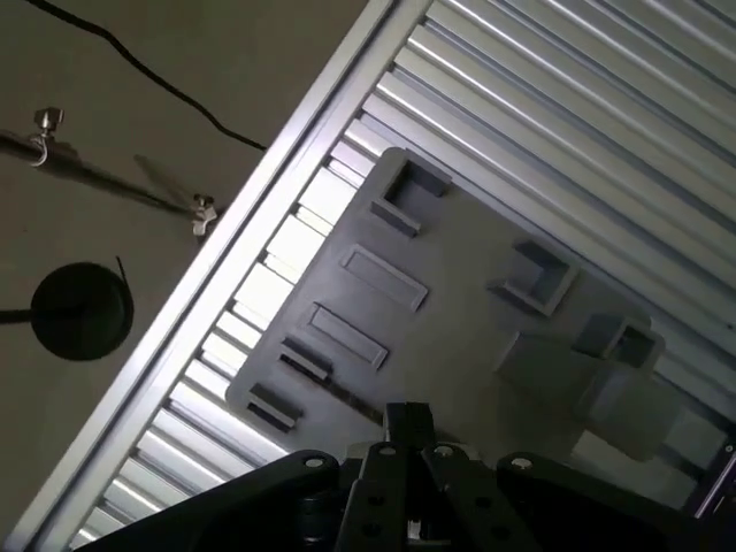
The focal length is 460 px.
[request] How far do you reckon the surface at column 677, row 230 is from the surface at column 278, row 300? Roughly is fine.
[reply] Close to 281 millimetres.
[request] How far away from the viewer does the surface at column 675, row 214 sit? Roughly is fine.
[reply] Somewhere near 313 millimetres.
[request] Now find how far the surface at column 708, row 314 is from the surface at column 411, row 246. Roughly is fine.
[reply] Looks like 214 millimetres.
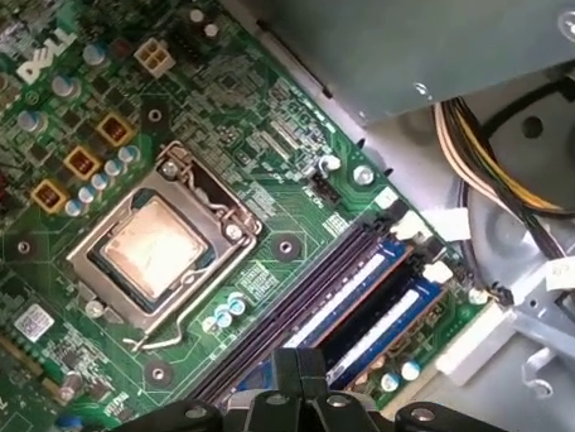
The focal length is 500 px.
[request] How far do you reckon the surface at column 342, row 233 is from the surface at column 255, row 291? Roughly is fine.
[reply] Close to 43 millimetres.
[request] How far away from the viewer does the surface at column 498, row 348 sit? Roughly is fine.
[reply] Somewhere near 229 millimetres.
[request] Now find how far the surface at column 402, row 312 is from the surface at column 193, row 200. Roughly is fine.
[reply] Looks like 91 millimetres.
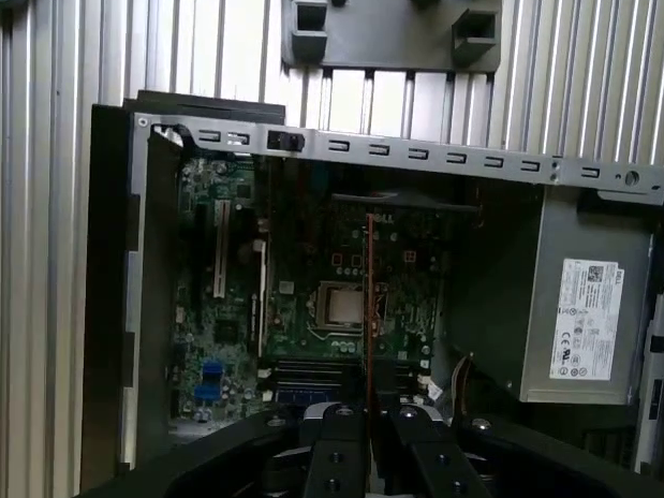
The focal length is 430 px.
[request] How far do you reckon the surface at column 602, row 317 is from the surface at column 212, row 159? Roughly is fine.
[reply] Close to 325 millimetres.
[request] How far away from the viewer does the surface at column 561, row 44 sit? Roughly is fine.
[reply] Somewhere near 408 millimetres.
[request] Now find how far the surface at column 561, row 44 is from the surface at column 83, row 18. Roughly is fine.
[reply] Looks like 441 millimetres.
